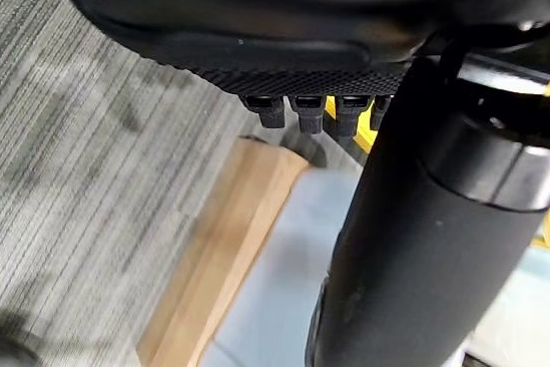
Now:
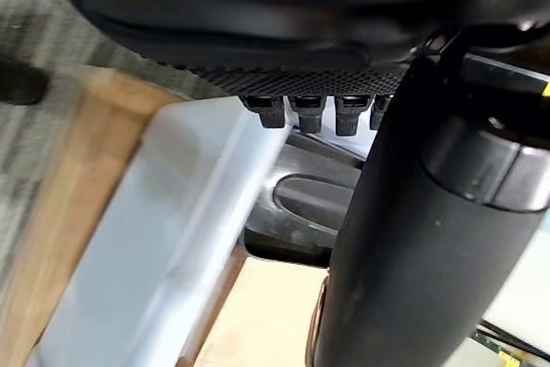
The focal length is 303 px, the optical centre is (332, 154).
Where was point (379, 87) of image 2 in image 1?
on the gripper
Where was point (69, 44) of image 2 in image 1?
[234, 120]
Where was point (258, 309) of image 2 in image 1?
hidden
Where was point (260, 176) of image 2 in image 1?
hidden
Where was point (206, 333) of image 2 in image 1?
hidden
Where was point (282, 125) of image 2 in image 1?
on the gripper
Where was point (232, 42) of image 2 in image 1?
on the gripper
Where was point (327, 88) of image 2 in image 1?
on the gripper
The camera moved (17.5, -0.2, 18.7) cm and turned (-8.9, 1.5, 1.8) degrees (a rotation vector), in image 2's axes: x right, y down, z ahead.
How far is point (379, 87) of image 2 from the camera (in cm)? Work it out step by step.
Same point in image 1: it moves with the camera, so can't triangulate
Depth by eye ≈ 8.8 cm
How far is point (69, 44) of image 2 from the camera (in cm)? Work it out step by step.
Same point in image 1: (234, 120)
Lens distortion: small
Corrected for the turn = (234, 120) rotated by (8.9, -1.5, -1.8) degrees = (220, 74)
Disparity in x = 220 - 69 = 151 px
Pixels from centre = 220 - 332 = -112 px
Depth = (focal length * move right - pixels from centre * move ahead) / disparity = (303 * 17.5 - (-112) * 18.7) / 151 = (5302.5 - (-2094.4)) / 151 = 7396.9 / 151 = 49.0 cm
